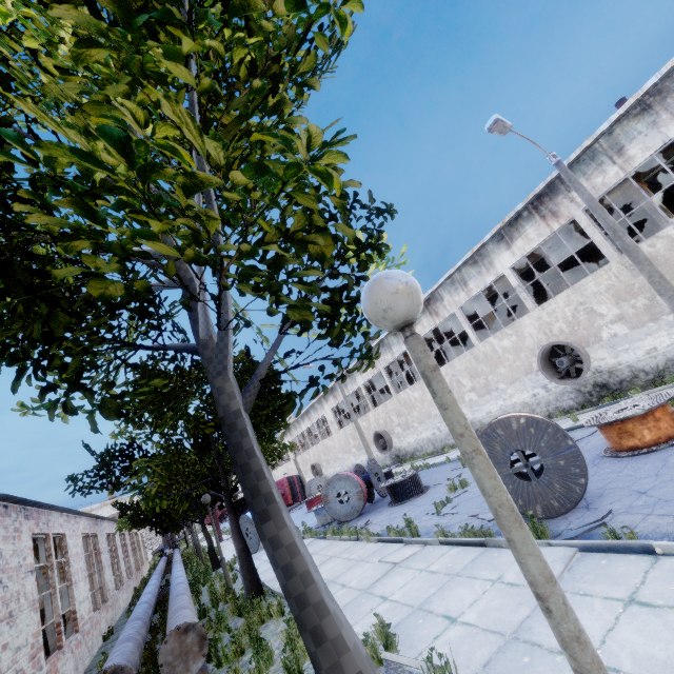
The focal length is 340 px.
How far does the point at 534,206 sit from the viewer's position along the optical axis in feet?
54.4

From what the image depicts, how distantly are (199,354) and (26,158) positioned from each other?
2250mm

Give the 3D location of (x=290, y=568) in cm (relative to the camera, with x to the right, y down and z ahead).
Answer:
(-35, 172, 251)

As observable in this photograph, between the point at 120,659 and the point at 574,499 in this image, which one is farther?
the point at 574,499

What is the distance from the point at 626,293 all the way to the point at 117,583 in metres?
30.5

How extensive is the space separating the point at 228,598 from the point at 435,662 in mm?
9301

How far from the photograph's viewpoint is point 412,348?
1.63 meters

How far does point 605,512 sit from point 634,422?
3.47 meters

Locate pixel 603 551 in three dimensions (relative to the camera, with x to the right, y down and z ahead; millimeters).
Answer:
(3899, 3130, 4922)

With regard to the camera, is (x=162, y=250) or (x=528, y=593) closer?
(x=162, y=250)

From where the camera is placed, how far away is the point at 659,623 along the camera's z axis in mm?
3410

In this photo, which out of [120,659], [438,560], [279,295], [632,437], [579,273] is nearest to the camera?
[279,295]

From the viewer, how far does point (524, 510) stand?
6.95m

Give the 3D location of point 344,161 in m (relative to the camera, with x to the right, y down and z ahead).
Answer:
(0.04, -0.82, 1.58)

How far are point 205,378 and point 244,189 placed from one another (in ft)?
8.82

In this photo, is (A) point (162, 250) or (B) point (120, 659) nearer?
(A) point (162, 250)

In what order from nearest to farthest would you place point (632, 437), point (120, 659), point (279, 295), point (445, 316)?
point (279, 295) → point (120, 659) → point (632, 437) → point (445, 316)

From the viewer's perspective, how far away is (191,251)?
6.72 ft

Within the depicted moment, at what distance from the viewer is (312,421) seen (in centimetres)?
4422

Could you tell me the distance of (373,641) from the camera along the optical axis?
4727 mm

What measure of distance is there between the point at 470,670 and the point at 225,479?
900 centimetres

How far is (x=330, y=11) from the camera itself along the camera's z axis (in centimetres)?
179

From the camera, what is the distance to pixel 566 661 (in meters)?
3.46
